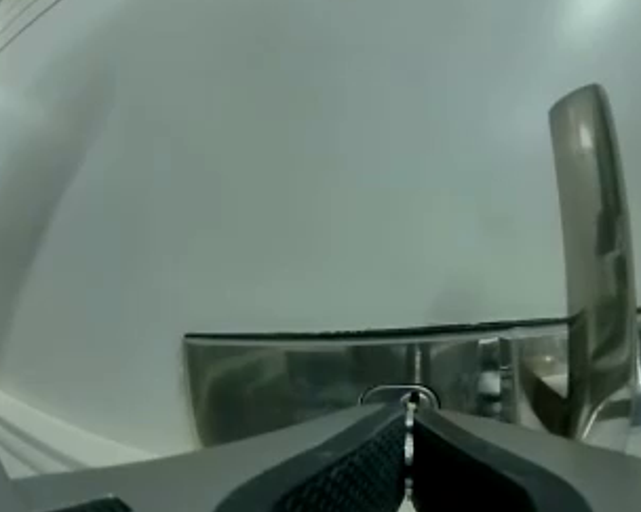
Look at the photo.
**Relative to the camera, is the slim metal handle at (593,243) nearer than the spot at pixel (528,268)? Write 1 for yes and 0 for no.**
1

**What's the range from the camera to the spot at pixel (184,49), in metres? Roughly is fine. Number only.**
0.23

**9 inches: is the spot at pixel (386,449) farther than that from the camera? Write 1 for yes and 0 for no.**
0

